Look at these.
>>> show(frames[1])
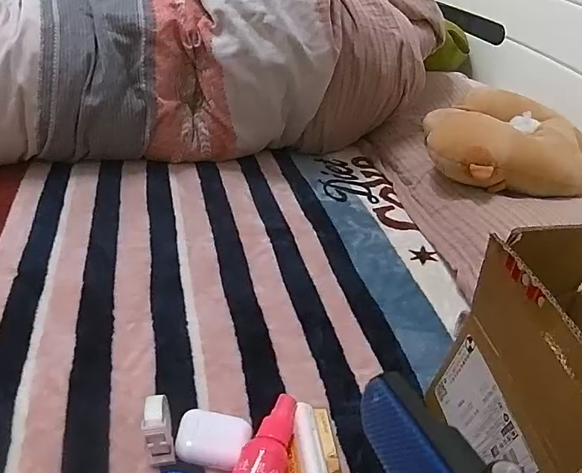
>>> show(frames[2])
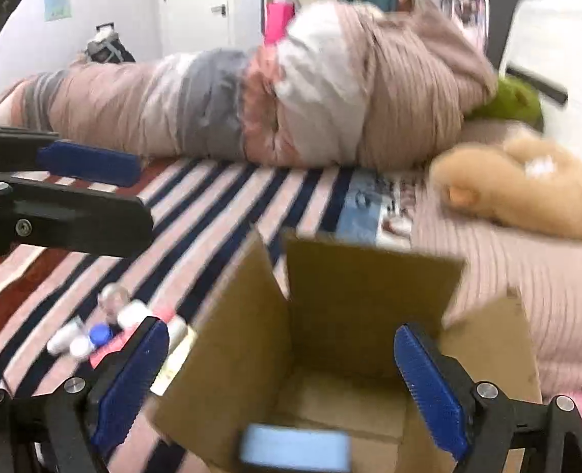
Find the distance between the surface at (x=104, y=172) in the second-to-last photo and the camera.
~58.5 centimetres
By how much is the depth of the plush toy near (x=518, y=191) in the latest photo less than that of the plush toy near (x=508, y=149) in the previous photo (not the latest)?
21.1 centimetres
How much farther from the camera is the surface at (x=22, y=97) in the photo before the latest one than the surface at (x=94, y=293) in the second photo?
9.4 centimetres
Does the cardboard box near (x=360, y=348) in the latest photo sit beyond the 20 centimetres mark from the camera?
Yes
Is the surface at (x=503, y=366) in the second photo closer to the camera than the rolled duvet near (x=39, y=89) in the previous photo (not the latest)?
Yes
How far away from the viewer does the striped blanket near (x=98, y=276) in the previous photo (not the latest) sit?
~41.6 centimetres
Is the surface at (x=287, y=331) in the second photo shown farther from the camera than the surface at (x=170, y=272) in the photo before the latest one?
No
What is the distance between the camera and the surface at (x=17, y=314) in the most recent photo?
~32.3 centimetres
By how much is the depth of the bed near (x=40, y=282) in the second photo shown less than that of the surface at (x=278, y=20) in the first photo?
16.4 centimetres
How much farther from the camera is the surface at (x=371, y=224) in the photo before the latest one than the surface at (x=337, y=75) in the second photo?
11.6 centimetres
